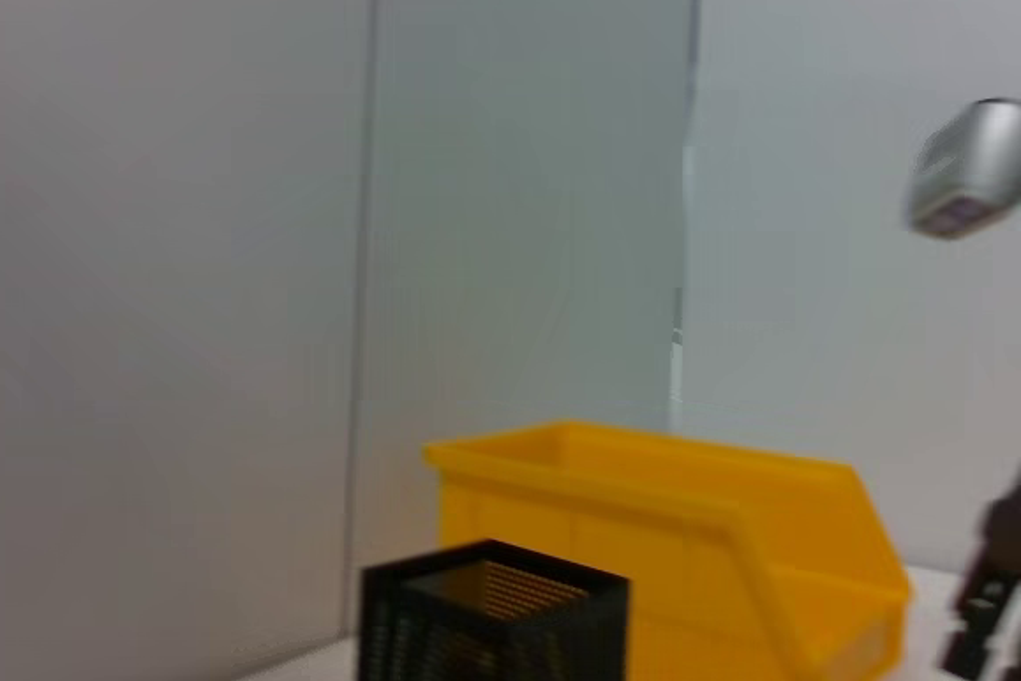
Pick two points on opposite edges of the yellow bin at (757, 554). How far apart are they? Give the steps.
Actual span ≈ 23.2 cm
Opposite edges: (442, 527), (909, 598)
Span in pixels = sqrt((909 - 442)^2 + (598 - 527)^2) = 472 px
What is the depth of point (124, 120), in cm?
48.5
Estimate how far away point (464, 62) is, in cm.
66.8
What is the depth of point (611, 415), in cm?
83.1
